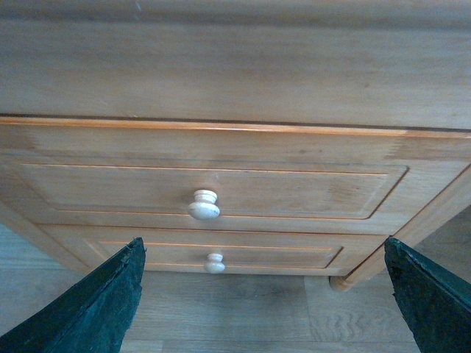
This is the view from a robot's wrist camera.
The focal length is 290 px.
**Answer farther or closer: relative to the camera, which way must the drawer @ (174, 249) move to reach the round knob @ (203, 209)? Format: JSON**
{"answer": "closer"}

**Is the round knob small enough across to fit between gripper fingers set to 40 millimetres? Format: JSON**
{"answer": true}

